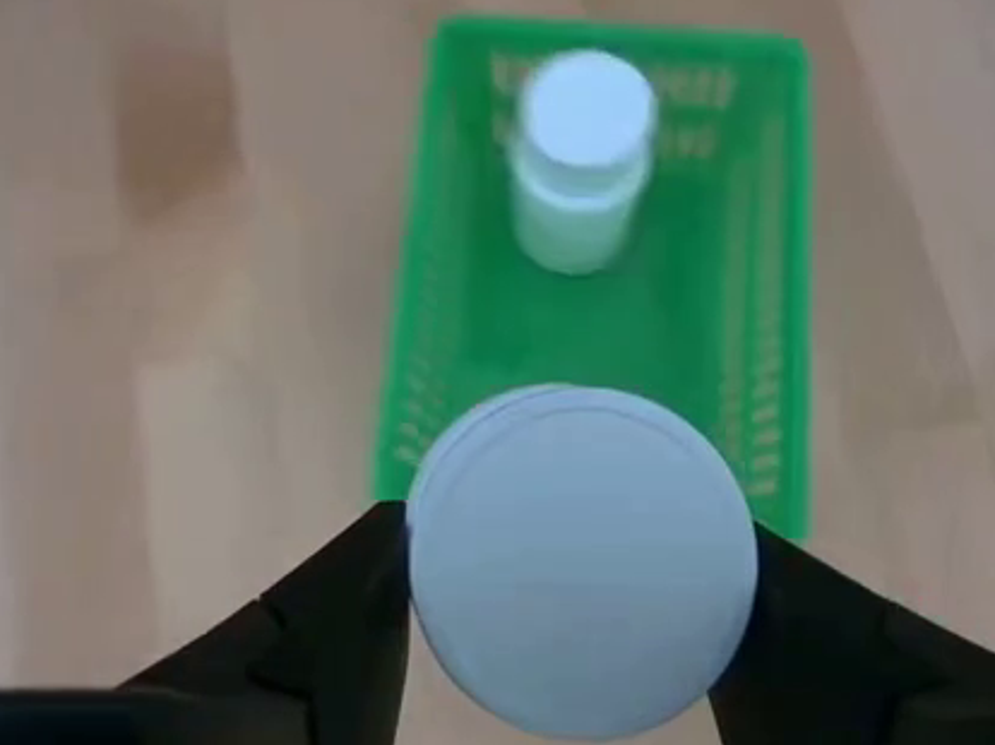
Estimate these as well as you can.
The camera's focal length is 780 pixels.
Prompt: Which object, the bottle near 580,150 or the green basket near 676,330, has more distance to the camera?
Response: The green basket is further.

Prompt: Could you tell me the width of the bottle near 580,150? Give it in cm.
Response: My estimate is 3.9 cm.

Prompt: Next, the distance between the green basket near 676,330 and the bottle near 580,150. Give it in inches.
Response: My estimate is 3.4 in.

